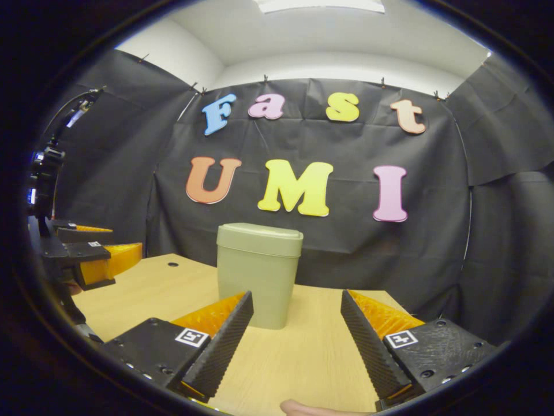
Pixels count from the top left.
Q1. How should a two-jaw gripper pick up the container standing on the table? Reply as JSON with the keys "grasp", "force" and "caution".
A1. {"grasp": "close the jaws evenly on opposite sides of the body, below the lid", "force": "gentle to moderate, so the walls do not buckle", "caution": "keep it upright and avoid lifting by the lid, which may come off"}

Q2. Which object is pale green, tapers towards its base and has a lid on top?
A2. It is a small lidded bin.

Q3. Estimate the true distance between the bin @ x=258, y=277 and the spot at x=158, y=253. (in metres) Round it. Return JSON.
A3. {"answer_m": 1.00}

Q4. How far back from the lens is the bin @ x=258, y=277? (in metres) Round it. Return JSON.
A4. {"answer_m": 0.39}

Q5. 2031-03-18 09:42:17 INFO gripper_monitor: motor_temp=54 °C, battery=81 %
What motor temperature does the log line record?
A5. 54 °C

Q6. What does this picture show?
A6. A fisheye view from a gripper shows a lidded green bin on a light wooden table, in front of a black cloth backdrop with colourful letters spelling "Fast UMI".

